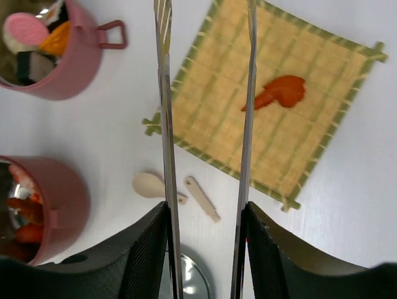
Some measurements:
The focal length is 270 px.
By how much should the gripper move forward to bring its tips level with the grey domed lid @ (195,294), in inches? 0.9 inches
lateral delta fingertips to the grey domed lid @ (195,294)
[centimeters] left 1.9 centimeters
